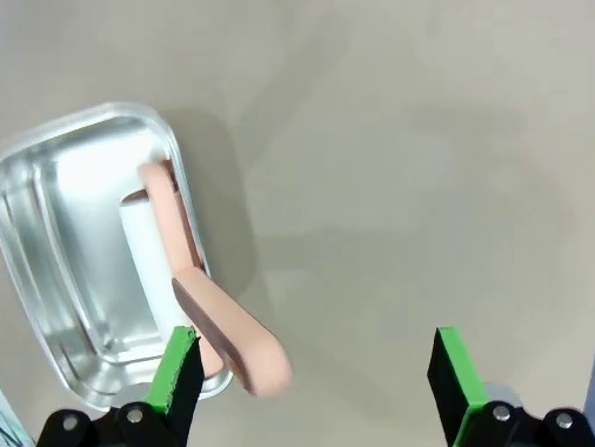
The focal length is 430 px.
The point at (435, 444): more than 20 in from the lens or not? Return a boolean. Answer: false
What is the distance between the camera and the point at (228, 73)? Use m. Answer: Close to 0.262 m.
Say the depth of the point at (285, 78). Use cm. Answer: Close to 26.7 cm.
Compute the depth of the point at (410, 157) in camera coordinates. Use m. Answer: Depth: 0.290 m.
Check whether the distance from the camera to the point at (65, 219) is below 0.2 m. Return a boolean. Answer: false
